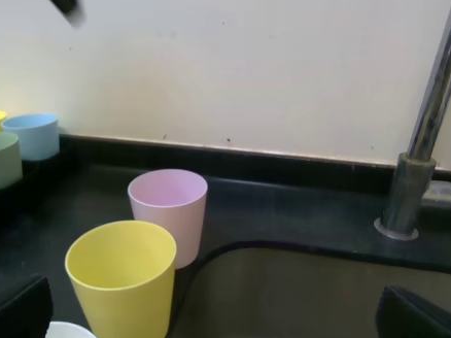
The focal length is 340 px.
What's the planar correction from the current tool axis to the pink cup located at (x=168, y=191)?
left 5.6 centimeters / down 10.0 centimeters
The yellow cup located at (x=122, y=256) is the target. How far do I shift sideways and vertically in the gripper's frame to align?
left 7.9 centimeters / down 10.5 centimeters
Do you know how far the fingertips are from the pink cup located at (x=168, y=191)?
~25.7 centimeters
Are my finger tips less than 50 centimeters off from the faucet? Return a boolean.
true
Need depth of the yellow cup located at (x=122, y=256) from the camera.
~26.8 centimeters
